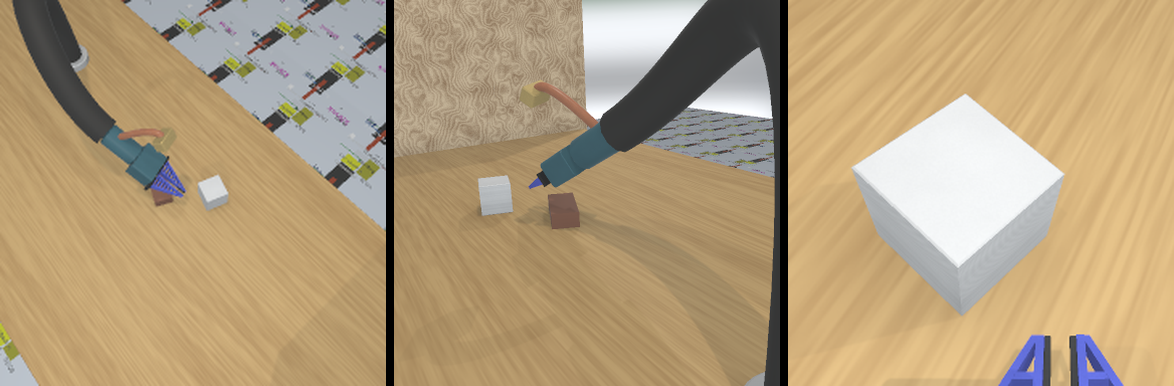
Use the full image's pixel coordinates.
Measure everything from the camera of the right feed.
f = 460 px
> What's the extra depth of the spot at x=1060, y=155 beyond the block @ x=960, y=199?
73mm
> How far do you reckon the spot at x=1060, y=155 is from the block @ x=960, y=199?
89mm
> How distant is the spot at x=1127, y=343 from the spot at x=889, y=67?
183mm
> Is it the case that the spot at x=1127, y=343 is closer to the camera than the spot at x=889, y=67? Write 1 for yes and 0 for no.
1
